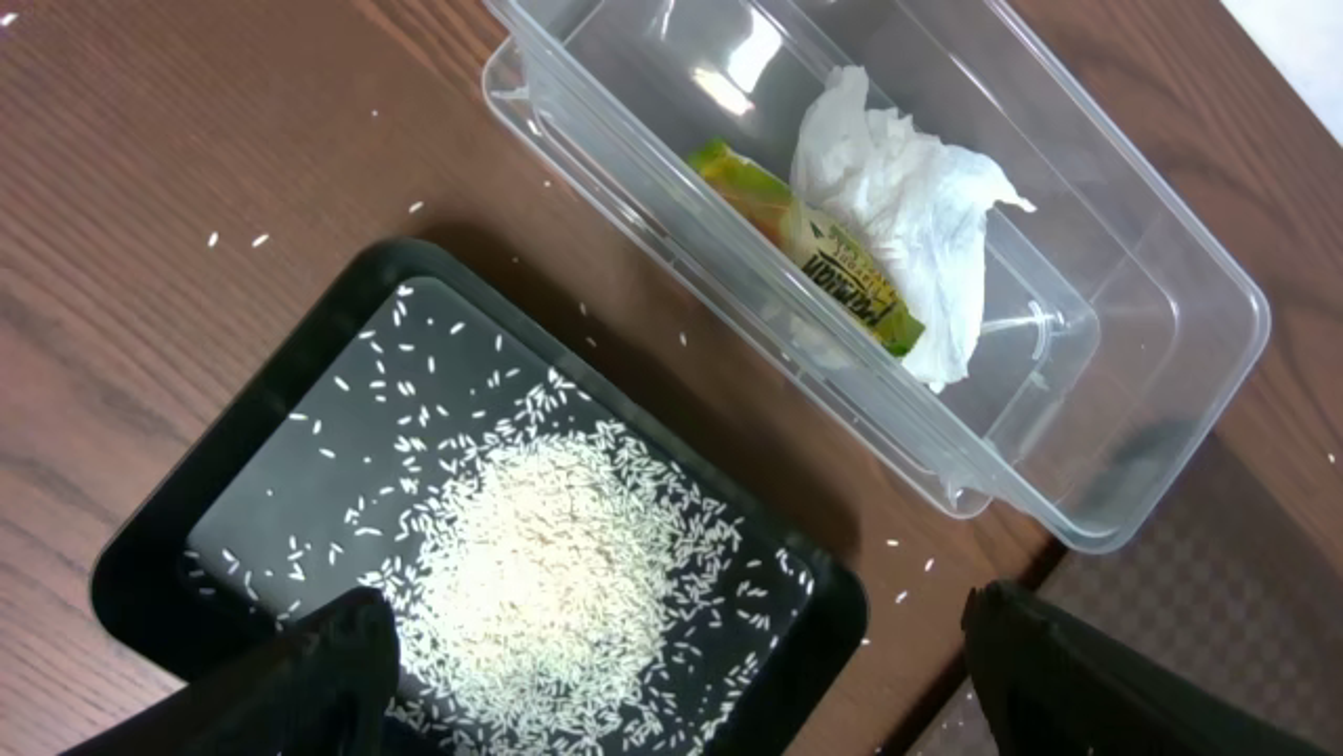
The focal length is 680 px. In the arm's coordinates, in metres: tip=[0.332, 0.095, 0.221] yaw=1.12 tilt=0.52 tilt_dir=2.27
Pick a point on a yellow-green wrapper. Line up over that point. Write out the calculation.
Yellow-green wrapper: at (804, 232)
Going straight down, the gripper lands at: (561, 457)
Gap right in the image ≈ 0.104 m
Gap up in the image ≈ 0.102 m
Image right, in the arm's axes = (cos(yaw), sin(yaw)) = (cos(1.12), sin(1.12)) = (0.436, 0.900)
Image up, in the arm's axes = (-sin(yaw), cos(yaw)) = (-0.900, 0.436)
Move = gap right × image right + gap up × image up = 0.104 × (0.436, 0.900) + 0.102 × (-0.900, 0.436) = (-0.046, 0.138) m
Goal = tip + move = (0.332, 0.095) + (-0.046, 0.138) = (0.286, 0.233) m
Distance to move = √((-0.046)² + 0.138²) = 0.145 m
Already lined up (within 0.02 m)? 0.145 ≥ 0.02, so no
